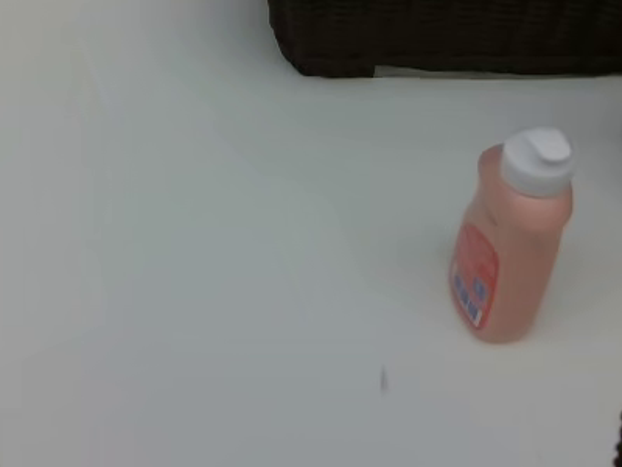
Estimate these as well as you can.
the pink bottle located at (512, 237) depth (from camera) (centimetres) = 39
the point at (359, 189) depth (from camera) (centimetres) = 50
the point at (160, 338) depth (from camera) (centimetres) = 44
